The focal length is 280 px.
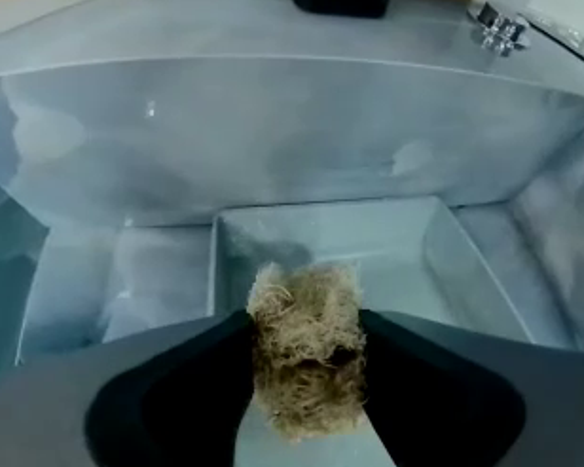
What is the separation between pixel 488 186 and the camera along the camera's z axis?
198 mm

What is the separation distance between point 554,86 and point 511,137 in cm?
4.1

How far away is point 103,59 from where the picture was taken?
0.078 meters

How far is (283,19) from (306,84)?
0.035m

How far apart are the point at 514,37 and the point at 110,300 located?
1.010 ft

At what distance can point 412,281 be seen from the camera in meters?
0.194

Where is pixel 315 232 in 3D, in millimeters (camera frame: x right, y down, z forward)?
(16, 0, 189)

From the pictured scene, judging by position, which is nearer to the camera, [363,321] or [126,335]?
[363,321]

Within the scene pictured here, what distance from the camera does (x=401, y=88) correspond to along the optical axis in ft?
0.345

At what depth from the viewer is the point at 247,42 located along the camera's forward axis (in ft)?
0.291

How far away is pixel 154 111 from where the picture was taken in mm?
102

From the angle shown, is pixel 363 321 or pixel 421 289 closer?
pixel 363 321

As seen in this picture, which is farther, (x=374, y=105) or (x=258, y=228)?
(x=258, y=228)

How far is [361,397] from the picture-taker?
10.0 cm

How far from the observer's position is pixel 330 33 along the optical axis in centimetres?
9.9

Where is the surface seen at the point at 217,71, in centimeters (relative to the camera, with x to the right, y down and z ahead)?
(-2.7, -5.7, 8.9)

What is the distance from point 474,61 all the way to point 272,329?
0.479 feet

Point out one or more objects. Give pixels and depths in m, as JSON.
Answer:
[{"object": "rectangular steel pan", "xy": [454, 249], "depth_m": 0.180}, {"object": "straw-coloured scrubber", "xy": [308, 336], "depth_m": 0.088}]
